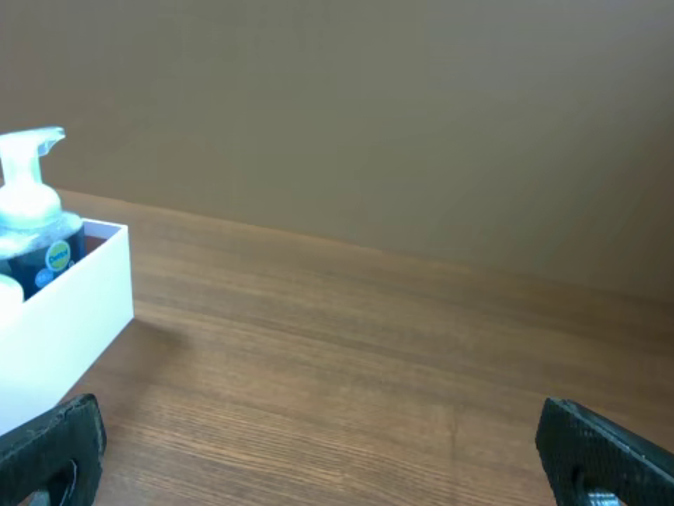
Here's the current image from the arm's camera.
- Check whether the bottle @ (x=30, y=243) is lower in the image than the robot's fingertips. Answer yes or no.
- no
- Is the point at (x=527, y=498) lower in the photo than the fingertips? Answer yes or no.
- yes
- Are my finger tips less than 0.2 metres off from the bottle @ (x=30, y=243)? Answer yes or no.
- no
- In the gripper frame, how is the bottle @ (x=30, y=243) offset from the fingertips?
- 0.212 metres left; 0.054 metres down; 0.215 metres forward
